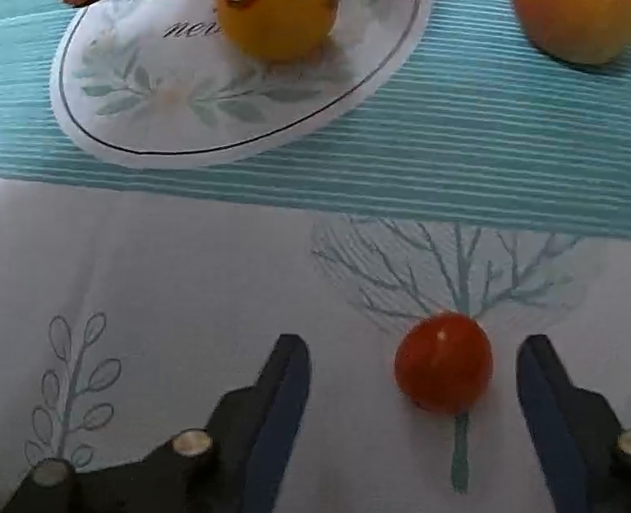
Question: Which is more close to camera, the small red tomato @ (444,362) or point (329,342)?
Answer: the small red tomato @ (444,362)

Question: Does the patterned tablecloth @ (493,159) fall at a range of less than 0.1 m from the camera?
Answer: no

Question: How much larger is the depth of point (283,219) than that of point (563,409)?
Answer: 0.091 m

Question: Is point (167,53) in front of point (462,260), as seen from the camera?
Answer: no

